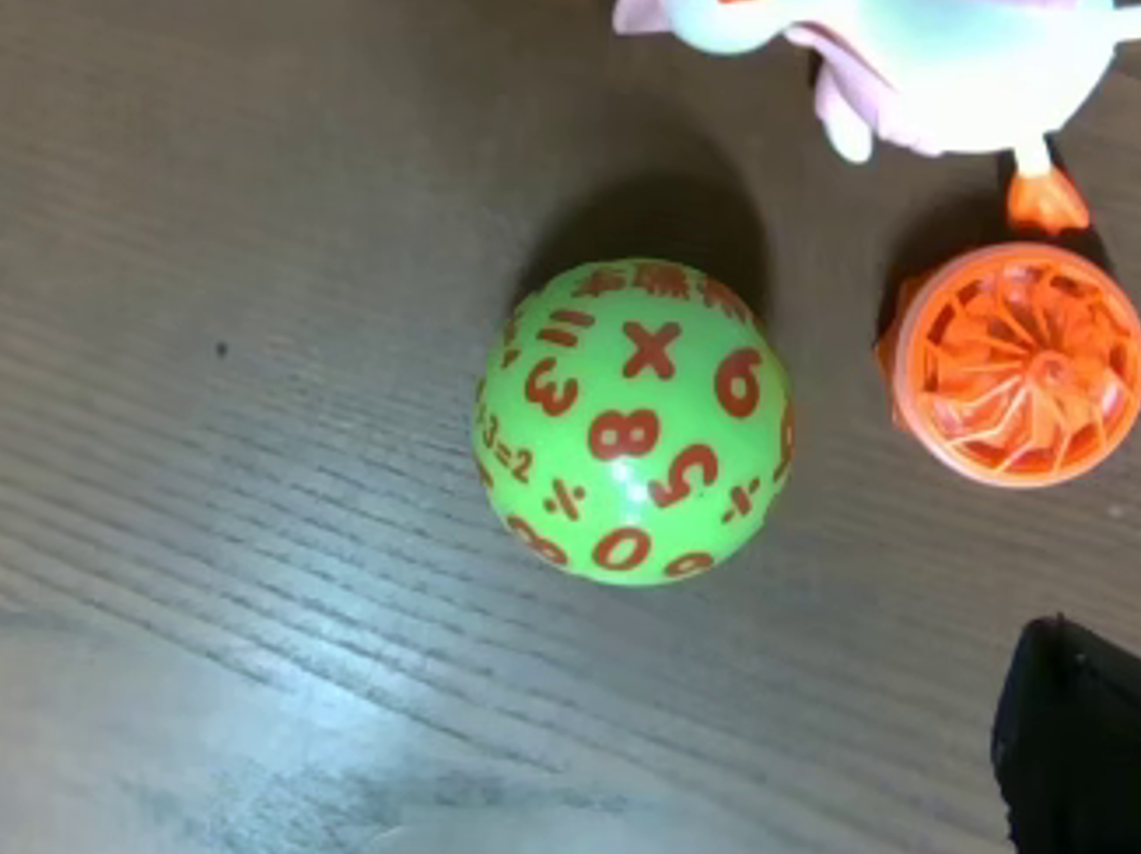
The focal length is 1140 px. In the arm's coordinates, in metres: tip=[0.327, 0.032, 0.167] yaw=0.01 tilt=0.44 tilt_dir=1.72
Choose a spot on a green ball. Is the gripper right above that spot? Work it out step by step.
Green ball: pixel (635, 414)
Going straight down, the gripper lands at: (474, 438)
Error right in the image ≈ 0.029 m
Error up in the image ≈ 0.008 m
Image right, in the arm's axes = (cos(yaw), sin(yaw)) = (cos(0.01), sin(0.01)) = (1.000, 0.010)
Image up, in the arm's axes = (-sin(yaw), cos(yaw)) = (-0.010, 1.000)
Move = error right * image right + error up * image up = 0.029 * (1.000, 0.010) + 0.008 * (-0.010, 1.000) = (0.029, 0.008) m
New position = tip + move = (0.327, 0.032) + (0.029, 0.008) = (0.356, 0.040) m
Distance to move = sqrt(0.029^2 + 0.008^2) = 0.030 m
Lined up (within 0.02 m)? 0.030 >= 0.02, so no
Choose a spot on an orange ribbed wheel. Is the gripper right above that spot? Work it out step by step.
Orange ribbed wheel: pixel (1016, 341)
Going straight down, the gripper lands at: (474, 438)
Error right in the image ≈ 0.113 m
Error up in the image ≈ 0.020 m
Image right, in the arm's axes = (cos(yaw), sin(yaw)) = (cos(0.01), sin(0.01)) = (1.000, 0.010)
Image up, in the arm's axes = (-sin(yaw), cos(yaw)) = (-0.010, 1.000)
Move = error right * image right + error up * image up = 0.113 * (1.000, 0.010) + 0.020 * (-0.010, 1.000) = (0.113, 0.021) m
New position = tip + move = (0.327, 0.032) + (0.113, 0.021) = (0.440, 0.053) m
Distance to move = sqrt(0.113^2 + 0.021^2) = 0.115 m
Lined up (within 0.02 m)? 0.115 >= 0.02, so no
